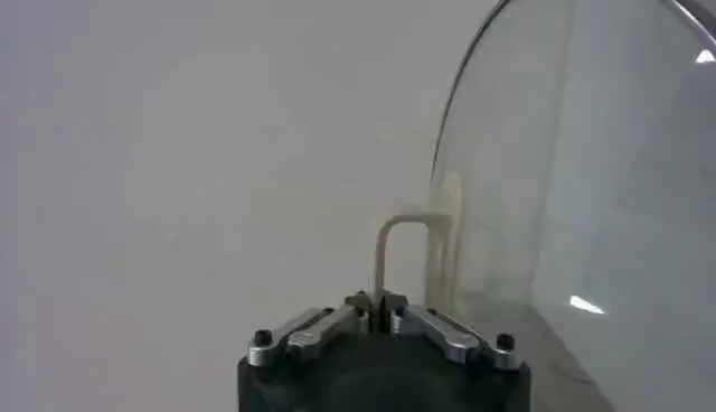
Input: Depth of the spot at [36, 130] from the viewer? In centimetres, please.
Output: 60.7 centimetres
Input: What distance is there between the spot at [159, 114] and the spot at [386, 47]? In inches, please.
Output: 14.7 inches
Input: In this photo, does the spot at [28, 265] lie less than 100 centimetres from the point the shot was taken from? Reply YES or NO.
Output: YES
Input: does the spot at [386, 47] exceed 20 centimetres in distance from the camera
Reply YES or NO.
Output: YES
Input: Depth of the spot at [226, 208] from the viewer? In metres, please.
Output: 0.631 metres
